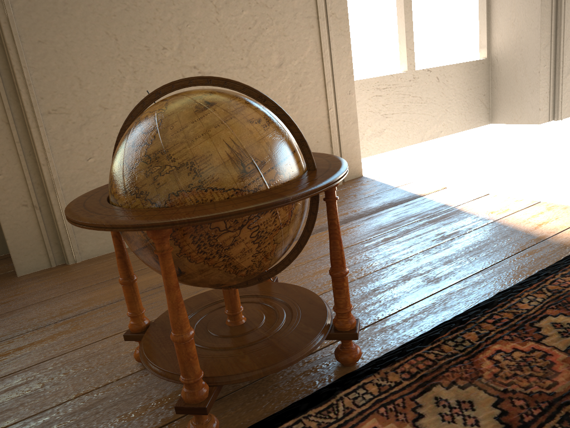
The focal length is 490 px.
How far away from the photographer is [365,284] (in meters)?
3.27

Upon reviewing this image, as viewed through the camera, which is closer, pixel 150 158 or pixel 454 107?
pixel 150 158

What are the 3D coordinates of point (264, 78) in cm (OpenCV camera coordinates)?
(-21, -153, 522)

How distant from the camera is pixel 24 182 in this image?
4.27 meters

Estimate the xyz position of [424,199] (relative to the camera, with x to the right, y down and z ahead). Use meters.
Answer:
(1.40, -0.25, 4.96)

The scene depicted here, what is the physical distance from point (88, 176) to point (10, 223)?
2.47 ft

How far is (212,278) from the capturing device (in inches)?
81.9

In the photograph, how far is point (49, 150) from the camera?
167 inches

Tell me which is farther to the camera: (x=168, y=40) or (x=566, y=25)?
(x=566, y=25)

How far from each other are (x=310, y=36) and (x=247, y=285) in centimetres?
384

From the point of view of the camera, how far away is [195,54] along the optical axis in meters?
4.77

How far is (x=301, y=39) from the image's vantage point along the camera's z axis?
5.37 metres

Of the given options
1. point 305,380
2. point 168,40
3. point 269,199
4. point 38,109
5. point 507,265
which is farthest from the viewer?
point 168,40

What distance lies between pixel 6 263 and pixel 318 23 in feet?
13.4

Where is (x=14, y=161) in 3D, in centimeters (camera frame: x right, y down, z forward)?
(-230, -53, 420)

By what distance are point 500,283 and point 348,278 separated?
958mm

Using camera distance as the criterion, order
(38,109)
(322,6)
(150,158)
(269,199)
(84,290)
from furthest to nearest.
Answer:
(322,6) > (38,109) > (84,290) > (150,158) > (269,199)

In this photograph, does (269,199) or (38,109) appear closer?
(269,199)

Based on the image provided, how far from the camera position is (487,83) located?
341 inches

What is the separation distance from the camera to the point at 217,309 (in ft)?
8.81

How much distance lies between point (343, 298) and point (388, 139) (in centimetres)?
575

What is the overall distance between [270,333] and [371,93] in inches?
224

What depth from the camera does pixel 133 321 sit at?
2.61m
